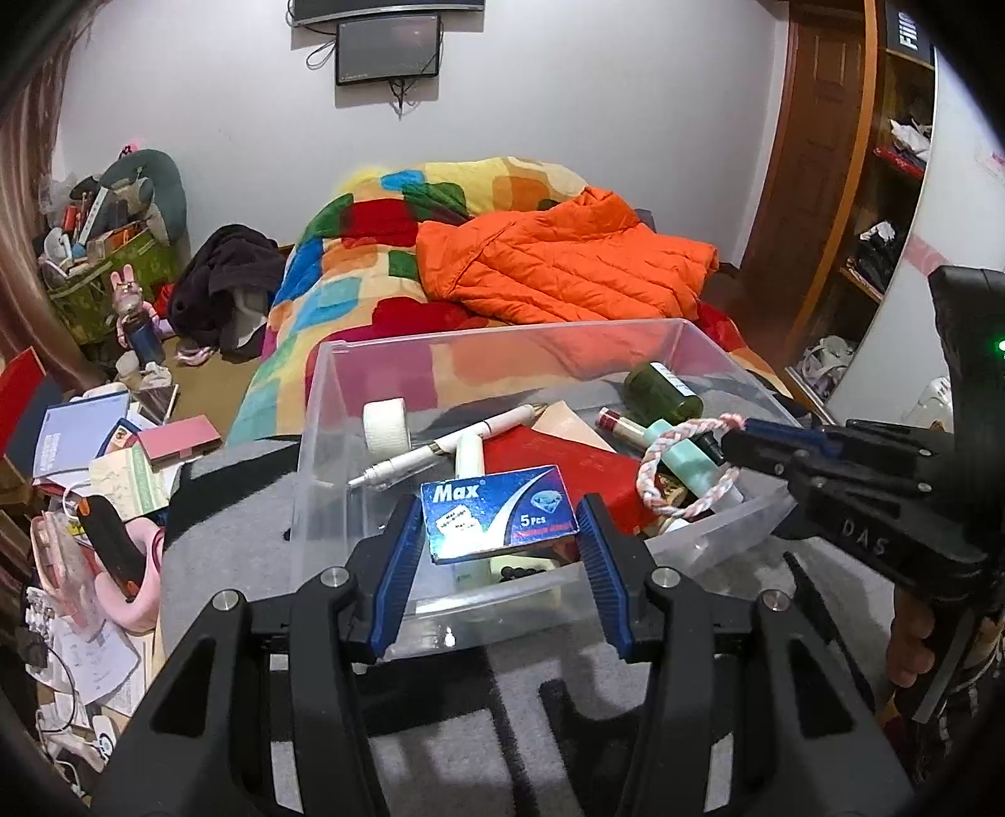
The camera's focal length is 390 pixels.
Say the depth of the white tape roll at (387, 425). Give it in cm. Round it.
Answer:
Maybe 21 cm.
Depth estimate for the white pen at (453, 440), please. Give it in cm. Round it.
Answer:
Maybe 22 cm.
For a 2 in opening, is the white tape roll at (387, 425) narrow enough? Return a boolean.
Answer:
True
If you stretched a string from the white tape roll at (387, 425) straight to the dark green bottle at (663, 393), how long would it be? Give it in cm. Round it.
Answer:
About 18 cm apart.
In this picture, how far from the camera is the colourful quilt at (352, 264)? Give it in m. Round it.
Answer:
Looks like 0.63 m.
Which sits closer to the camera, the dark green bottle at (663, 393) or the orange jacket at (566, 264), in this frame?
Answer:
It looks like the dark green bottle is nearer.
